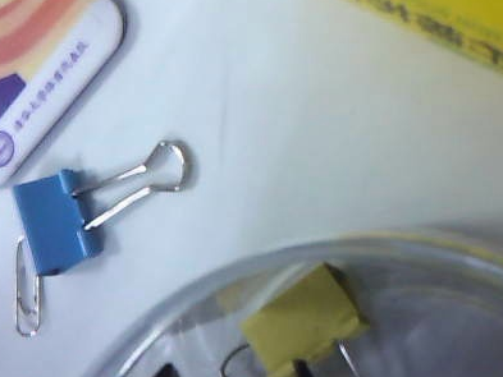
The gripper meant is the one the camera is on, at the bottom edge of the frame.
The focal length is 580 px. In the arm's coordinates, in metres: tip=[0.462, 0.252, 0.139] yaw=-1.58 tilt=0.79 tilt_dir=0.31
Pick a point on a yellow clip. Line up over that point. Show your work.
Yellow clip: at (301, 322)
Spot straight below the gripper: (302, 342)
Error right in the picture: about 0.000 m
Error up in the picture: about 0.004 m
Picture right, in the arm's axes = (cos(yaw), sin(yaw)) = (cos(-1.58), sin(-1.58)) = (-0.009, -1.000)
Picture up, in the arm's axes = (-sin(yaw), cos(yaw)) = (1.000, -0.009)
Move = error right * picture right + error up * picture up = 0.000 * (-0.009, -1.000) + 0.004 * (1.000, -0.009) = (0.004, 0.000) m
Target = tip + move = (0.462, 0.252) + (0.004, 0.000) = (0.466, 0.252) m
Distance to move = sqrt(0.004^2 + 0.000^2) = 0.004 m
Lined up before moving (within 0.02 m)? 0.004 < 0.02, so yes
